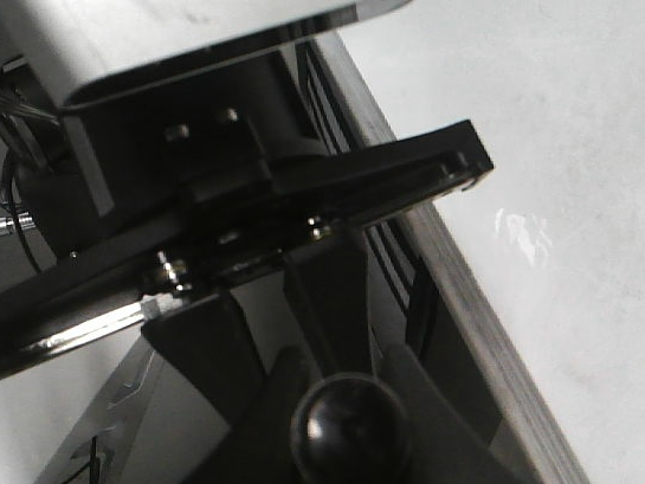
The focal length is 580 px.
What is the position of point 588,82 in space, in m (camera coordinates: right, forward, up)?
(0.138, 0.296, 0.083)

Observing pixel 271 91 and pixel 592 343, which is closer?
pixel 271 91

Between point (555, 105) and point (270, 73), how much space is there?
20.1cm

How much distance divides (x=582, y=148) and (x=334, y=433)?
0.258 m

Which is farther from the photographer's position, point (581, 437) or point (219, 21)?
point (581, 437)

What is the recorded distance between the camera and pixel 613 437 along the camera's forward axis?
9.26 inches

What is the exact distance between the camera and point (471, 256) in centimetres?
31.0

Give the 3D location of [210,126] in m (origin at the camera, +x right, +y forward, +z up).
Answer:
(-0.029, 0.153, 0.030)

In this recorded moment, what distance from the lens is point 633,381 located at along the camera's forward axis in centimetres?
23.6

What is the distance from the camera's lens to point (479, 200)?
1.048 feet

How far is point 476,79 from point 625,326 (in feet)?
0.575

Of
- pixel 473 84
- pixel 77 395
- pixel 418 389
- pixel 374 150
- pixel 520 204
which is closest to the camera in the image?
pixel 418 389

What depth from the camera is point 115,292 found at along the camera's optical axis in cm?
15.2

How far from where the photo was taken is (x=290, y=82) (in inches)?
6.59

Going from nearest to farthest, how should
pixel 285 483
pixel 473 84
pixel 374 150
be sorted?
pixel 285 483
pixel 374 150
pixel 473 84

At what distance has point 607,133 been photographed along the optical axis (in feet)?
0.917

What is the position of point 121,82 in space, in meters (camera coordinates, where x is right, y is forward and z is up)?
(-0.038, 0.111, 0.030)

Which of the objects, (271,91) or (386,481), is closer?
(386,481)

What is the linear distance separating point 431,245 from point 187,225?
201 mm

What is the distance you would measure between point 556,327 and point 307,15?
210mm

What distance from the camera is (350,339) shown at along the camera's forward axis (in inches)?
6.22

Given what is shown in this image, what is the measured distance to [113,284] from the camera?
0.492ft

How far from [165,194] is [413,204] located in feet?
0.226
